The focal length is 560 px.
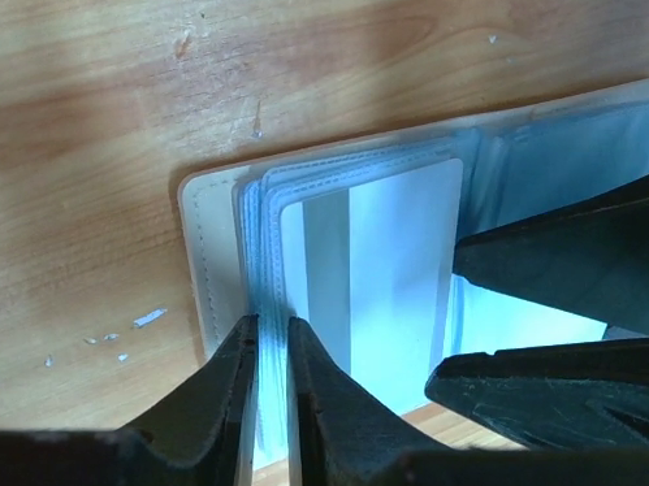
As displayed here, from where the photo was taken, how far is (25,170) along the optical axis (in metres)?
0.112

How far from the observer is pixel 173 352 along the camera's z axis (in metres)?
0.149

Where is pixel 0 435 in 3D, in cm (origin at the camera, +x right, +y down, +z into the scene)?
(-1.9, 1.1, 3.1)

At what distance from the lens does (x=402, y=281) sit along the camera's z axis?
0.538 ft

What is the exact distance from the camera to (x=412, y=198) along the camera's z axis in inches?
6.06

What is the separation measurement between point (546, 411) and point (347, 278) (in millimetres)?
58

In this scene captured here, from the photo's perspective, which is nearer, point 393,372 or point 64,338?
point 64,338

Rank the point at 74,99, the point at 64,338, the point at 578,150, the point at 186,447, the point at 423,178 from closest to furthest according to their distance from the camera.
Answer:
the point at 186,447
the point at 74,99
the point at 64,338
the point at 423,178
the point at 578,150

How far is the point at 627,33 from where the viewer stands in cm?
17.5

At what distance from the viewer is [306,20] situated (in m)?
0.127

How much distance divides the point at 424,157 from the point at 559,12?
56 mm

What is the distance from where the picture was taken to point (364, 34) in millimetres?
135

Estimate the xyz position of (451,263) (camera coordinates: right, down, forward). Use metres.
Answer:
(0.037, 0.006, 0.170)

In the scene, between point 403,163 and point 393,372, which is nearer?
point 403,163

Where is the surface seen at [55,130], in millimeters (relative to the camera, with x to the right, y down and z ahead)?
(-56, -23, 112)

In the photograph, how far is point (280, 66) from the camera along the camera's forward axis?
129 mm

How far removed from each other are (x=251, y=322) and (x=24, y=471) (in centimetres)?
10.7

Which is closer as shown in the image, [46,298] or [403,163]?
[46,298]

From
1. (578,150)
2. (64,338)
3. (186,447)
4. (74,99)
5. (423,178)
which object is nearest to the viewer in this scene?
(186,447)

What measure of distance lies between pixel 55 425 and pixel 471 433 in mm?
164

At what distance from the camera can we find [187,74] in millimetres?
120

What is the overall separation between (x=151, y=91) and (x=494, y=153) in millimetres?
97

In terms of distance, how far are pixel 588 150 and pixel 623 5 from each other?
0.135 feet
